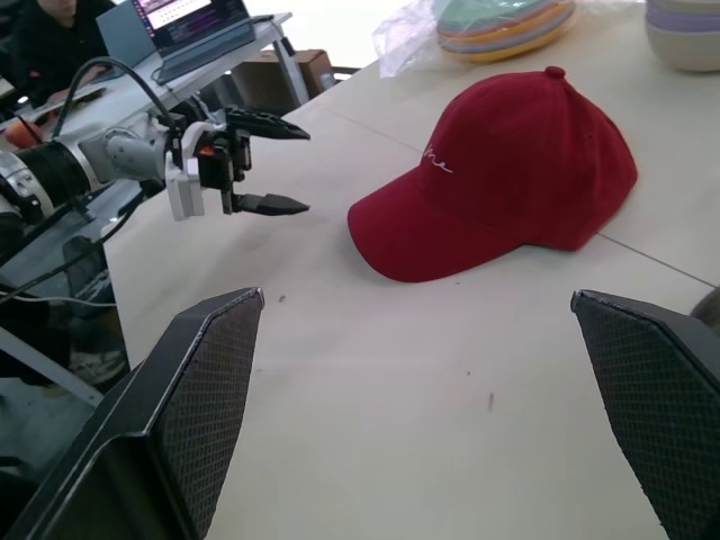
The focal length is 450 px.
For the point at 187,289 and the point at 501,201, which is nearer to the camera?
the point at 501,201

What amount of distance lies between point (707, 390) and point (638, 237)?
1.051 ft

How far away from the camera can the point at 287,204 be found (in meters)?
0.467

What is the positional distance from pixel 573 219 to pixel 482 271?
0.258ft

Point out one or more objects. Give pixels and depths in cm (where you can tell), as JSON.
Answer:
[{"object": "red cap", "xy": [501, 186], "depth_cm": 34.7}, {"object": "bowl", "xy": [685, 27], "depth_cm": 41.7}, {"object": "laptop", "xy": [192, 23]}, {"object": "pale table", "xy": [371, 417]}]

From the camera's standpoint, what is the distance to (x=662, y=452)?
0.236 feet

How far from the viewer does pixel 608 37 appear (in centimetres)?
54.9

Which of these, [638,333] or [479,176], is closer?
[638,333]

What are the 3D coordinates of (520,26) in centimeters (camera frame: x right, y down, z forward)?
(22.0, -32.2, 58.1)

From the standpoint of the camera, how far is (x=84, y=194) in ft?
1.441

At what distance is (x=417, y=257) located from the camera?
0.384 metres

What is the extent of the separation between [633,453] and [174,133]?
0.418 metres

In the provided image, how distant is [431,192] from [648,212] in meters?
0.172

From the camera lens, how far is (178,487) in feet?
0.202

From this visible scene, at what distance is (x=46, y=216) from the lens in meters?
0.410

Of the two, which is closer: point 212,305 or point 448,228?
point 212,305

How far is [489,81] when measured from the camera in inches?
14.02

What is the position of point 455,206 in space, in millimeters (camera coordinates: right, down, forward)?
(85, -53, 376)
